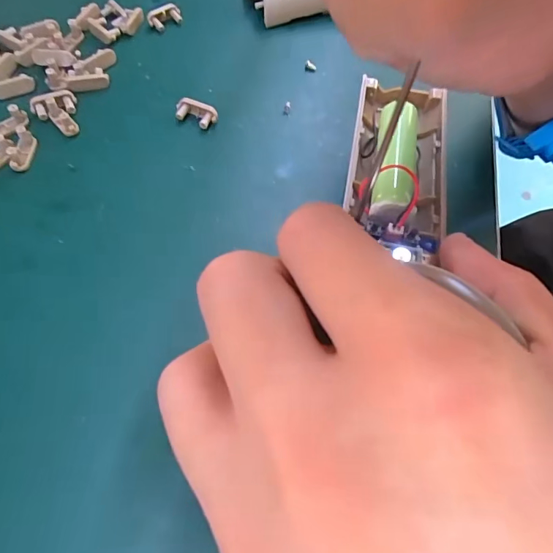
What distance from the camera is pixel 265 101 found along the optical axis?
0.693ft

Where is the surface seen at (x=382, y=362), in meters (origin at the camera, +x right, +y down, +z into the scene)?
(0.015, 0.012, 0.060)

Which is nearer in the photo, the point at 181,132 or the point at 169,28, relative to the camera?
the point at 181,132

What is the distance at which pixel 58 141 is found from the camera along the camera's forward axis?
18.8 cm

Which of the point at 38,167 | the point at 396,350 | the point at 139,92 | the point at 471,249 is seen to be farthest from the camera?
the point at 139,92

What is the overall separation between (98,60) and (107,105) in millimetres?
27

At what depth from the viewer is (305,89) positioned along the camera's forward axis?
215mm

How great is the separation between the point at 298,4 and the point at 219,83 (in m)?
0.07

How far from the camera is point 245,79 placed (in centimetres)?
21.9

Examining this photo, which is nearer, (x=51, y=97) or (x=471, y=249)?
(x=471, y=249)

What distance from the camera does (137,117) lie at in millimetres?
200

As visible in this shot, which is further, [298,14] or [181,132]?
[298,14]

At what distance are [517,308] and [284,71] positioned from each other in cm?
17.6

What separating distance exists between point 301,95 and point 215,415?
0.585 feet

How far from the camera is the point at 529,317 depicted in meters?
0.10

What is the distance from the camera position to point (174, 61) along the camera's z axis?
0.717 ft

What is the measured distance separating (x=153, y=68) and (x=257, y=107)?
0.06 meters

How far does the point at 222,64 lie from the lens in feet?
0.73

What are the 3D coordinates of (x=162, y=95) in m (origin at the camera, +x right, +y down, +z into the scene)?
(-0.056, -0.089, 0.207)

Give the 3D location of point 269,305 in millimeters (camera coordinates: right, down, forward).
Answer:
(-1, 6, 81)

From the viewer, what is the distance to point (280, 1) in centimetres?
23.2

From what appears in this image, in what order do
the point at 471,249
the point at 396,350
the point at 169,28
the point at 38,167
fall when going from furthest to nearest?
the point at 169,28 > the point at 38,167 > the point at 471,249 > the point at 396,350

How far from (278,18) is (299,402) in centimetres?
23.7
